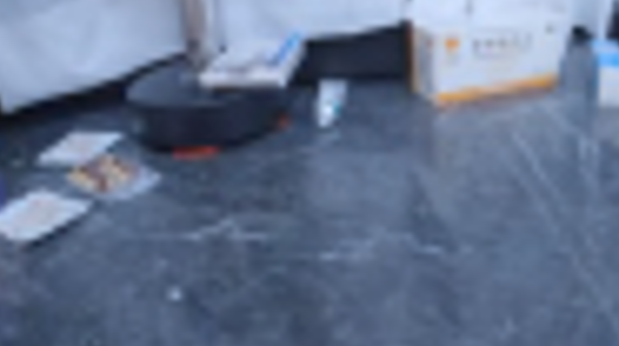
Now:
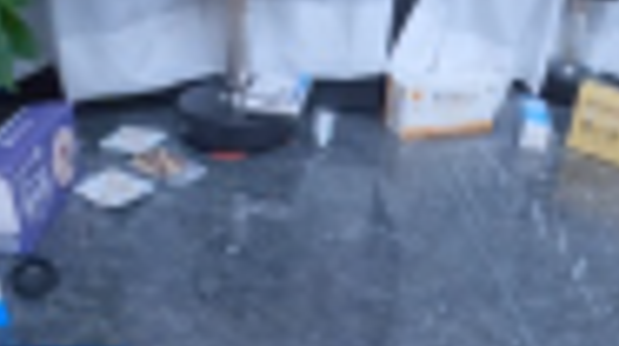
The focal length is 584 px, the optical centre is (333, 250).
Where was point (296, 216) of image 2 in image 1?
[282, 232]
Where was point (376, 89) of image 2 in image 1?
[395, 44]
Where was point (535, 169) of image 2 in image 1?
out of view
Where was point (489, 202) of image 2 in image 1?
[571, 183]
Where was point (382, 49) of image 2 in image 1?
out of view
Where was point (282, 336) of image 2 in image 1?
out of view
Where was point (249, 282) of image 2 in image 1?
out of view
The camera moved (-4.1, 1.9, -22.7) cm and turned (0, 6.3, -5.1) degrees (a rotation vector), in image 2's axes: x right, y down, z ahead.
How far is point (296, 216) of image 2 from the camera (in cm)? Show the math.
Same point in image 1: (282, 232)
Lens distortion: small
Without the rotation = (282, 232) rotated by (0, -6.3, 5.1) degrees = (218, 224)
Shift in x = 218 - 296 = -78 px
Pixels from centre = 218 - 333 = -115 px
Depth = (focal length * move right - pixels from centre * move ahead) / shift = (584 * (-4.1) - (-115) * (-22.7)) / (-78) = (-2394.4 - 2610.5) / (-78) = -5004.9 / (-78) = 64.2 cm
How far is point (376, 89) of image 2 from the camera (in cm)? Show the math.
Same point in image 1: (395, 44)
Lens distortion: too large to triangulate
Depth by eye ≈ 84.0 cm
